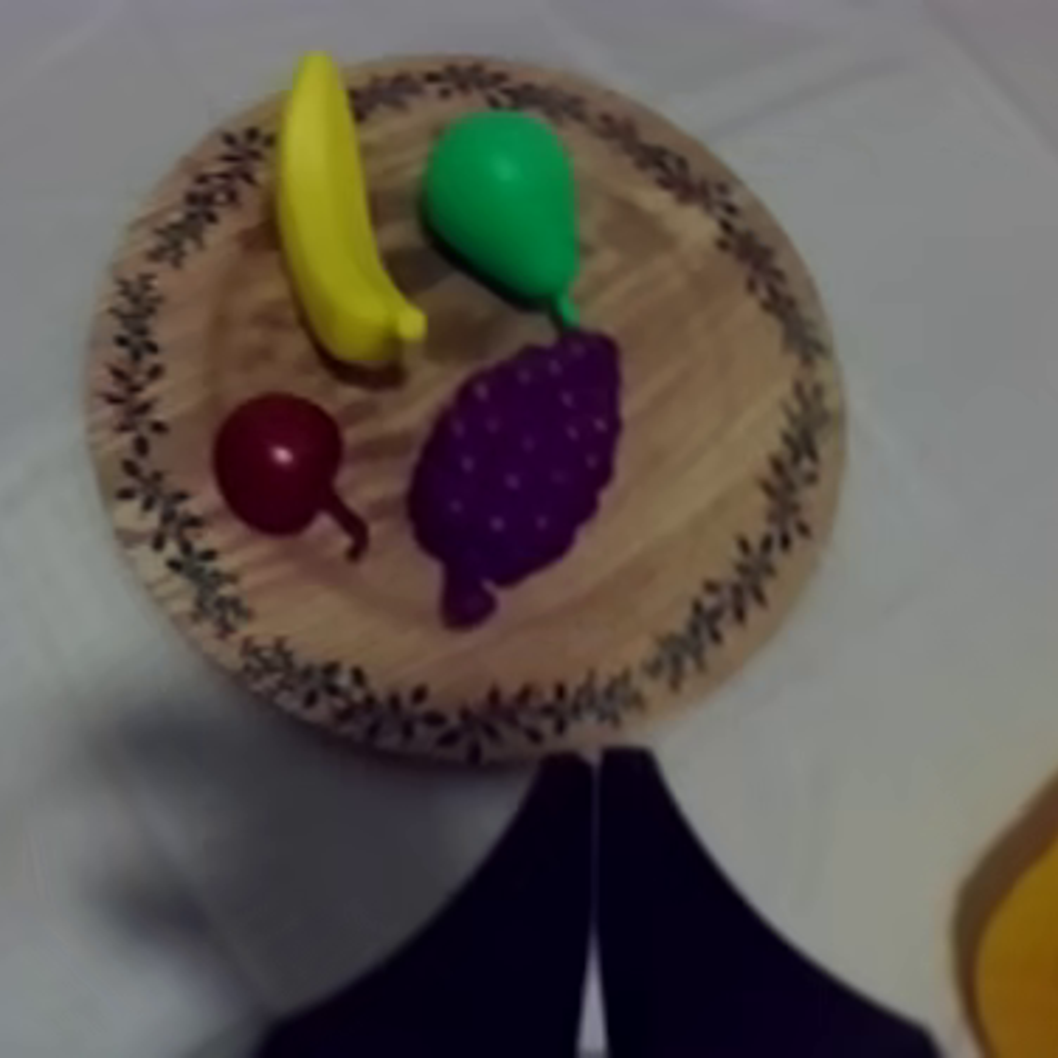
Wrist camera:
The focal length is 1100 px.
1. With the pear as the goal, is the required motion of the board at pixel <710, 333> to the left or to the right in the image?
left
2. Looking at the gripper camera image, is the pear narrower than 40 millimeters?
no
